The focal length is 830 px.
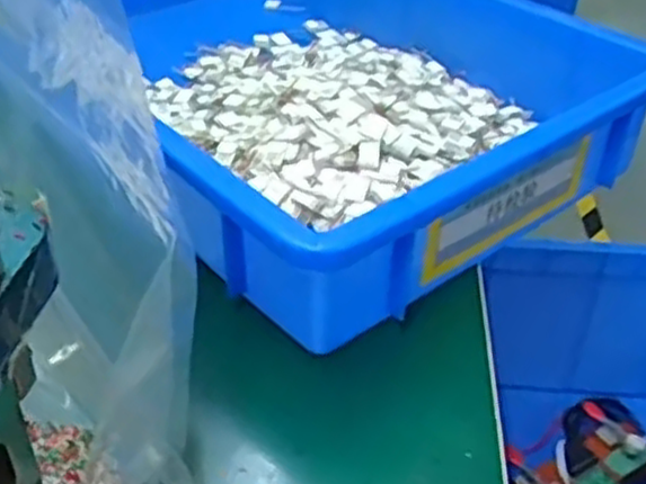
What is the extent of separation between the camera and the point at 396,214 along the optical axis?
34.9 centimetres

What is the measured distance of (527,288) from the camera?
964 mm

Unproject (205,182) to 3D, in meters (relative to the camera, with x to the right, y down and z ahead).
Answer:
(-0.052, -0.026, 0.362)

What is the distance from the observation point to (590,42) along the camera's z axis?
49.2 cm

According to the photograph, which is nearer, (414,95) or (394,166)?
(394,166)

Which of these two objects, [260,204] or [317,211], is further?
[317,211]

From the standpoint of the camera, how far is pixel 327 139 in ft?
1.587

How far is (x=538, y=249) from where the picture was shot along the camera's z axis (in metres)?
0.907

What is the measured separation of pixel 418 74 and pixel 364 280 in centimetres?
23.7

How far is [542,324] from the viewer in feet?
3.289

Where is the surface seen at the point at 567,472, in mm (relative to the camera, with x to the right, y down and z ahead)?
(270, 254, 922)

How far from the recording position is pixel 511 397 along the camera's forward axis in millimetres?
1016

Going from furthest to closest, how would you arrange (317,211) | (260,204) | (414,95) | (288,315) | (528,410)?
(528,410) > (414,95) > (317,211) > (288,315) > (260,204)

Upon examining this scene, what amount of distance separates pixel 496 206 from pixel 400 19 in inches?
8.95

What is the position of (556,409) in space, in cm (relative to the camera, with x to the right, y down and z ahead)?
(28.6, 20.5, 102.2)

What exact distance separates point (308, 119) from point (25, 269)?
33.8cm

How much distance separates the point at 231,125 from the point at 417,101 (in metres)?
0.120

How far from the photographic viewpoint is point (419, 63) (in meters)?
0.570

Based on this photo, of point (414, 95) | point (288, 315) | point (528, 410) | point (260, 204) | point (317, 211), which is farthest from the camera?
point (528, 410)

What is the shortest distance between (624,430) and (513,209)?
603 millimetres

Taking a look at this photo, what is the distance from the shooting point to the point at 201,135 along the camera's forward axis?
19.53 inches

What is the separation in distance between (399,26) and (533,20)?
0.115m

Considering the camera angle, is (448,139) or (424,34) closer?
(448,139)
